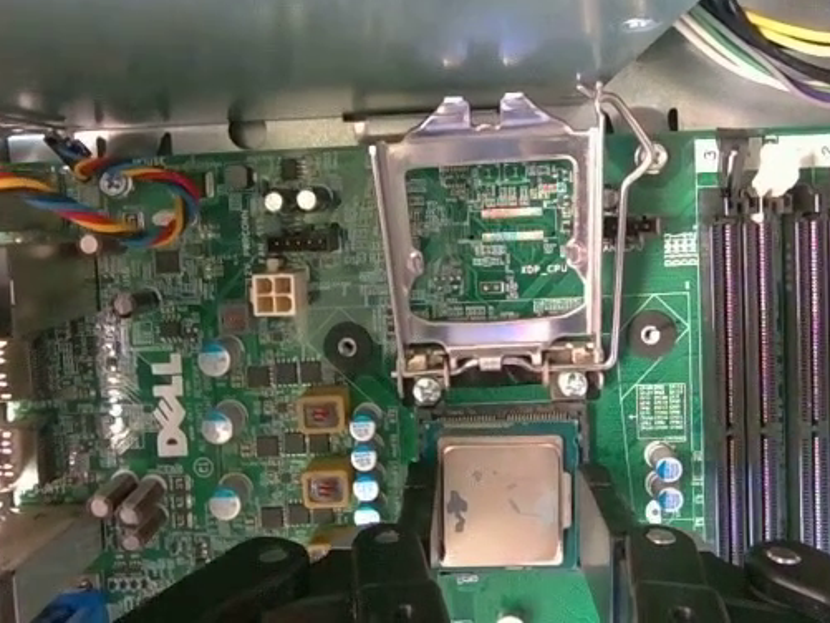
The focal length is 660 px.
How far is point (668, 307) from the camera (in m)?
0.16
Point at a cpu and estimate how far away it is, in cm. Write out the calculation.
Pixel: (504, 499)
Edge pixels: (501, 434), (501, 567)
Apparent size = 567 - 434 = 133 px
True size ~ 3.3 cm
Distance = focal length * true size / apparent size = 660 * 3.3 / 133 = 16.4 cm
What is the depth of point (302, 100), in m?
0.14
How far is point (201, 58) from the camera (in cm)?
9.9
